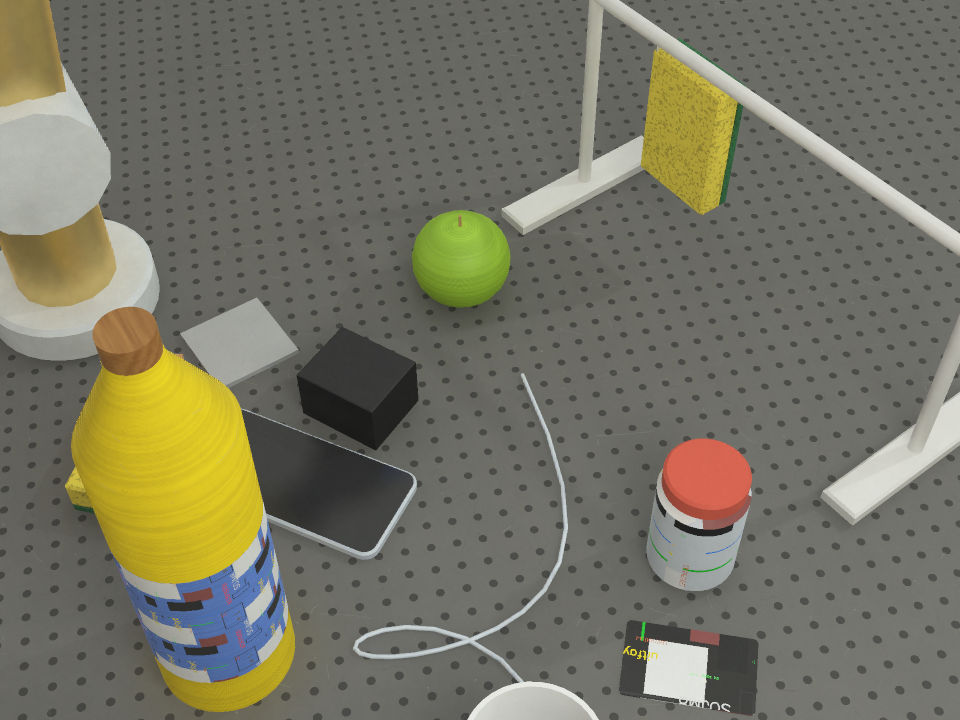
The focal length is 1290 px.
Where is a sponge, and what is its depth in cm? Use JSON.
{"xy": [689, 132], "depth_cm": 96.8}
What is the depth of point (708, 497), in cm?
79.9
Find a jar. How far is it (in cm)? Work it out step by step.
Position in the image: (699, 514)
Endpoints: (653, 503), (743, 525)
Span in the image = sqrt((743 - 653)^2 + (525 - 503)^2) = 93 px
Physical span ≈ 5.7 cm
Depth = focal length * physical span / span in the image = 1290 * 5.7 / 93 = 79.1 cm
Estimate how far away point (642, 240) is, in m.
1.09
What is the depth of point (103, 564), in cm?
88.8
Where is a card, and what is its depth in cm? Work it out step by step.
Position in the image: (689, 667)
Endpoints: (623, 657), (756, 678)
Span in the image = sqrt((756 - 623)^2 + (678 - 657)^2) = 135 px
Physical span ≈ 8.5 cm
Depth = focal length * physical span / span in the image = 1290 * 8.5 / 135 = 81.2 cm
